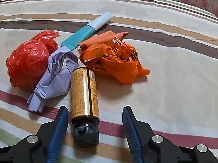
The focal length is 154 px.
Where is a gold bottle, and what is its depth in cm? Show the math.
Pixel: (83, 96)
Opposite edges: (71, 108), (98, 106)
Span in the image = √((98 - 71)² + (108 - 106)²) = 27 px
Physical span ≈ 2.3 cm
Depth = focal length × physical span / span in the image = 154 × 2.3 / 27 = 13.1 cm
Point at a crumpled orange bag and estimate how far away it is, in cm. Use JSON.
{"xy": [112, 58], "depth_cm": 13.8}
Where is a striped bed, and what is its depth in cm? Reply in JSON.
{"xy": [170, 86], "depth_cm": 15.3}
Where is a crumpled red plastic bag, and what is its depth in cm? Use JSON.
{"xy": [28, 64], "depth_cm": 13.3}
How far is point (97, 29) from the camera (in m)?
0.219
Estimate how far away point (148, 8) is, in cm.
27.6
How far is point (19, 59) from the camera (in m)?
0.135
